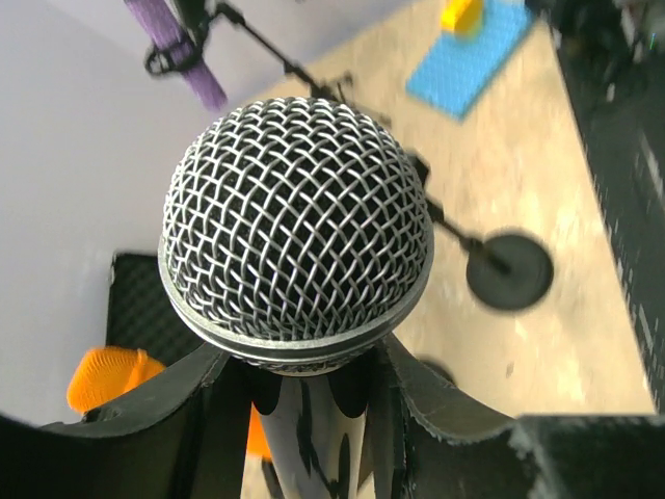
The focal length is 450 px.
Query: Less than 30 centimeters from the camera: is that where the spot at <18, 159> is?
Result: No.
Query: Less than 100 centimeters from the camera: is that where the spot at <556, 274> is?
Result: Yes.
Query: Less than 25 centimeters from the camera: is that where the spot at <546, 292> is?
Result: No.
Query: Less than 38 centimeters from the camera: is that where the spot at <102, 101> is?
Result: No.
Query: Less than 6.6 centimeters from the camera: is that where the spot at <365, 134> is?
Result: No.
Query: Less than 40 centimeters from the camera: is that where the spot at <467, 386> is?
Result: No.
